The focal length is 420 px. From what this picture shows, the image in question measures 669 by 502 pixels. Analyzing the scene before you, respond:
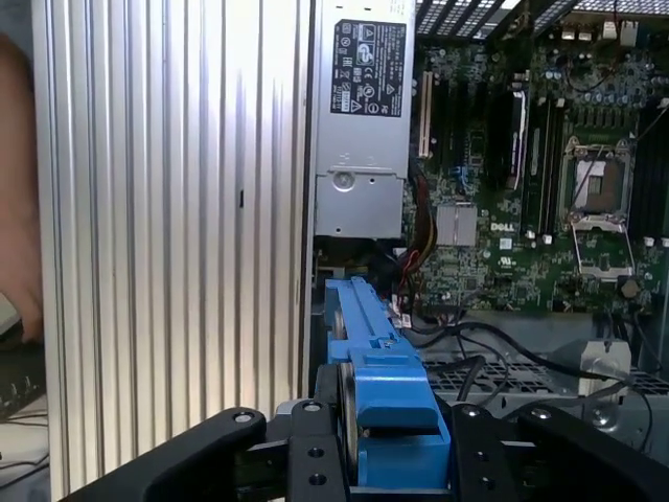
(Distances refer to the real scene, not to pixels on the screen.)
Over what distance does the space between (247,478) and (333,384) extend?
0.123 ft

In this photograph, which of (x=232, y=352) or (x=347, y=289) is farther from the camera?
(x=232, y=352)

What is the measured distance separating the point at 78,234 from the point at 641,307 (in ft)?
2.10

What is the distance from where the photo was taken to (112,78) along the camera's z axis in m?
0.45

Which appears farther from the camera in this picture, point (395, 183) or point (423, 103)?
point (423, 103)

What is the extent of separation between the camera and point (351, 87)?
0.961 ft

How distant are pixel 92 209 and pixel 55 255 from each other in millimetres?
71

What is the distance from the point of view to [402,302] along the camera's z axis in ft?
1.36

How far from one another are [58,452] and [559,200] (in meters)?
0.66

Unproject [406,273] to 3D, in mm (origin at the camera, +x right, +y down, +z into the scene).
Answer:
(70, 16, 399)

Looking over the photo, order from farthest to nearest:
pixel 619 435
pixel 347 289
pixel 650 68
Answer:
1. pixel 650 68
2. pixel 619 435
3. pixel 347 289

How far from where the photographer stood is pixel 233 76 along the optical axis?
17.96 inches

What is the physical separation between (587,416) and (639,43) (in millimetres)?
393

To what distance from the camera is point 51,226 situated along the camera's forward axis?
0.47m

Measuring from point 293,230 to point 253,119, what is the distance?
132mm

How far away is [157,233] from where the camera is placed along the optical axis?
0.47 meters

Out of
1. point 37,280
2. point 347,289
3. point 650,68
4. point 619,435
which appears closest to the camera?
point 347,289

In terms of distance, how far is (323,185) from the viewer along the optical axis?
11.77 inches

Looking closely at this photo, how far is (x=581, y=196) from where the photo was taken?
452 millimetres

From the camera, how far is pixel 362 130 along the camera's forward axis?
0.30 m

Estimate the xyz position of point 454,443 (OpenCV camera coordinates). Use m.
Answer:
(0.028, 0.044, 0.097)

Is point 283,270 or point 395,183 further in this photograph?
point 283,270

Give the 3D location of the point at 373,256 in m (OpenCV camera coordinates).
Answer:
(0.037, 0.000, 0.390)
